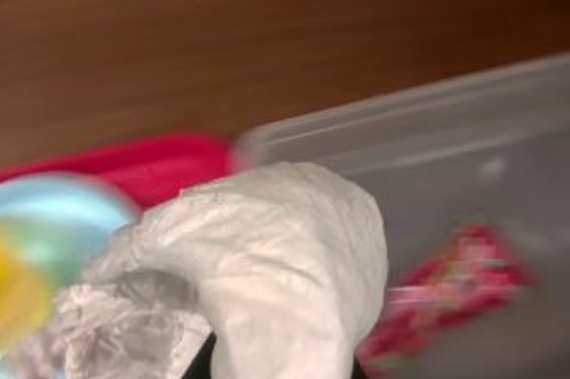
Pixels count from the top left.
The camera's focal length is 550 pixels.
**Question:** how far left or right do the fingers have to go to be in line with the blue plate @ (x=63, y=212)
**Answer:** 5.8 inches left, approximately.

**Question:** How deep is the blue plate relative to the fingertips, in the gripper's pointing direction?
**Answer:** 9.7 inches more.

